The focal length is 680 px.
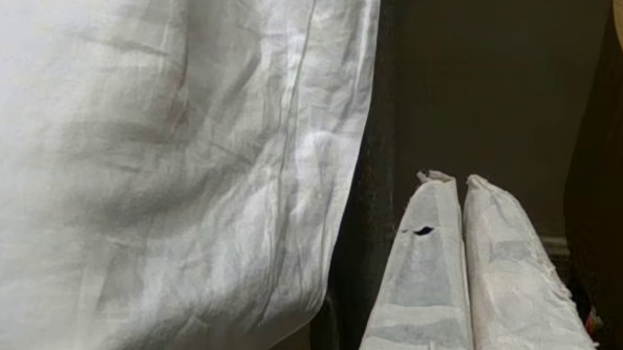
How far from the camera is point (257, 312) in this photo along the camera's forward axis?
284 millimetres

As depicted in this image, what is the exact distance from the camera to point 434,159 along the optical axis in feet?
2.798

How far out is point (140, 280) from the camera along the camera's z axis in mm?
243

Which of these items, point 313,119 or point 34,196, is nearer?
point 34,196

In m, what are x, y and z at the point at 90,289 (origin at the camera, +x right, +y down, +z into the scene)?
(-0.071, 0.038, 0.228)

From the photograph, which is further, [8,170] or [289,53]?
[289,53]

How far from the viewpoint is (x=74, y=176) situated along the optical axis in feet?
0.783

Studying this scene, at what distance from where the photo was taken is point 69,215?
233 mm

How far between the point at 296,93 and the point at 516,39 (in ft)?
1.448

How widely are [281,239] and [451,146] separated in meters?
0.565

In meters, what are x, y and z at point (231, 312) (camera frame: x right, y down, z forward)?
(-0.031, 0.055, 0.269)

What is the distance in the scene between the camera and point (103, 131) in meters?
0.250

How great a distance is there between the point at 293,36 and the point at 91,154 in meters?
0.139

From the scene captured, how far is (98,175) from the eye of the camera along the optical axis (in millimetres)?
243

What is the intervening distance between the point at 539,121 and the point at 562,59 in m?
0.090

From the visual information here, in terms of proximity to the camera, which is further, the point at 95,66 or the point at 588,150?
the point at 588,150

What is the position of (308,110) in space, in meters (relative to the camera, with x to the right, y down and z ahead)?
(0.000, -0.032, 0.349)

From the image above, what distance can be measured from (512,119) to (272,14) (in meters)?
0.511

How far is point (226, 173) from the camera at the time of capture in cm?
30.0

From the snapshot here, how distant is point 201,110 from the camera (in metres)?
0.296

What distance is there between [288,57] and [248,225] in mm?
98
